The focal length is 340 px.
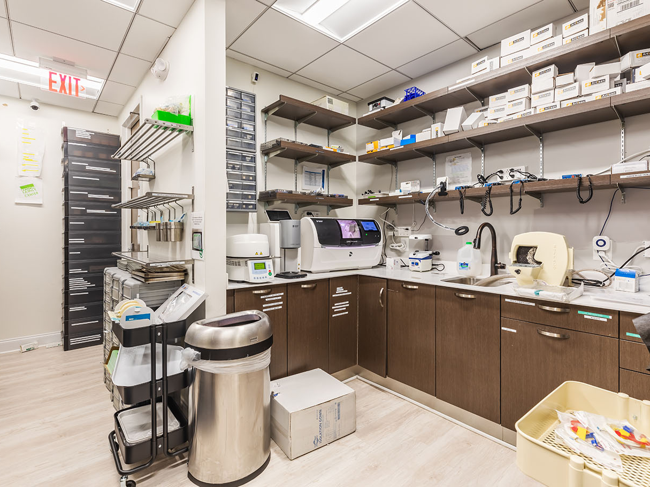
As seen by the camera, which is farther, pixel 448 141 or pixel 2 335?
pixel 2 335

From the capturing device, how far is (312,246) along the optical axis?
2.76 metres

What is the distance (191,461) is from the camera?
1783 millimetres

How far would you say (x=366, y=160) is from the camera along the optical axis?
3.43 meters

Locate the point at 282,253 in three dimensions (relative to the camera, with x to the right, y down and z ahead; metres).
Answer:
(-0.35, 0.08, 2.82)

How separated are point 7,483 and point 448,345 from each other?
2581mm

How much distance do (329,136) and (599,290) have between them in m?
2.80

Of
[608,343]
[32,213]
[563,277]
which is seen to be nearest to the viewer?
[608,343]

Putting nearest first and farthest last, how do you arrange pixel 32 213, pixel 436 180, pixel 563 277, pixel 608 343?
pixel 608 343 < pixel 563 277 < pixel 436 180 < pixel 32 213

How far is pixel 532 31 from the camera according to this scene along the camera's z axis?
232cm

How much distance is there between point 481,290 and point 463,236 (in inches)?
37.4

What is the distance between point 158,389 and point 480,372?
75.0 inches

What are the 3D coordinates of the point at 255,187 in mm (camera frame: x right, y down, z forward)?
(-622, -504, 3051)

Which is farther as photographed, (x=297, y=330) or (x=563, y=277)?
(x=297, y=330)

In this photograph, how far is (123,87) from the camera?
3.48 metres

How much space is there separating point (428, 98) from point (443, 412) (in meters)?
2.44

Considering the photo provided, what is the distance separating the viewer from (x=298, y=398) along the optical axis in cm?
209

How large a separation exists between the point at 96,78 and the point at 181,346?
9.19ft

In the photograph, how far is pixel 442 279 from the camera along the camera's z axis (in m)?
2.52

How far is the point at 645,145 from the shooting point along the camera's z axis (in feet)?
6.86

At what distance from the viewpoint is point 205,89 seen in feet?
6.97

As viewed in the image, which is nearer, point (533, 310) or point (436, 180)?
point (533, 310)

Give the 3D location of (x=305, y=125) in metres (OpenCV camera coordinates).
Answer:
(-0.20, -1.24, 3.56)
